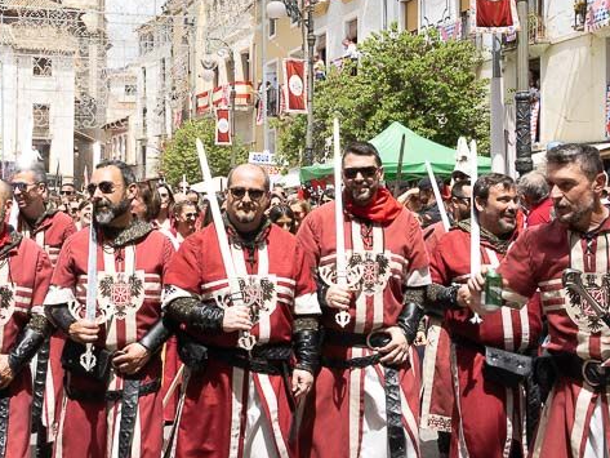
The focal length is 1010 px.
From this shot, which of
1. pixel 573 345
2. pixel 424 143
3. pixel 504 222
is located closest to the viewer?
pixel 573 345

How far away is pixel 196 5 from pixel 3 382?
127ft

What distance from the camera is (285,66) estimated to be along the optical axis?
23.8m

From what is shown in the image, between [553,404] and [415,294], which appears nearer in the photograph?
[553,404]

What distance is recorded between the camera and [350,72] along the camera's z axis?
24.1 metres

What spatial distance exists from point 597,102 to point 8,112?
38.3 meters

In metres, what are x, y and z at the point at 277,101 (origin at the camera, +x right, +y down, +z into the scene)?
(-0.86, -4.00, 31.47)

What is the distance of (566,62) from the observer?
2190cm

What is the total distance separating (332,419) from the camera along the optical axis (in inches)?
213

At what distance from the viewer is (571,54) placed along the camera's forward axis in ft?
71.3

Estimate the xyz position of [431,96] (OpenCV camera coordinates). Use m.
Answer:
(2.80, -2.98, 22.68)

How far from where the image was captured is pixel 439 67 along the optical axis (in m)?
22.8

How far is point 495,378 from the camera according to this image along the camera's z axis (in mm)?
5641

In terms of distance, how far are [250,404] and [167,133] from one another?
153ft

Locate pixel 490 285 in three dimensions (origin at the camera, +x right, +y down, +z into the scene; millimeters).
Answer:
(796, 240, 4459)

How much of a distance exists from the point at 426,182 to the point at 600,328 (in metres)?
10.4

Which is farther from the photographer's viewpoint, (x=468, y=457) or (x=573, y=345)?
(x=468, y=457)

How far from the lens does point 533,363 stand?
4924 mm

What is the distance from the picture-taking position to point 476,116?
2329 centimetres

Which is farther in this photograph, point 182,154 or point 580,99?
point 182,154

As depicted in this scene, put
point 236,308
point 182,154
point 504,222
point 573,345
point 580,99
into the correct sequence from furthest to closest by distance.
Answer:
point 182,154 > point 580,99 > point 504,222 > point 236,308 > point 573,345

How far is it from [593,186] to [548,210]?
4.34ft

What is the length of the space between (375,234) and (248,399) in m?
1.14
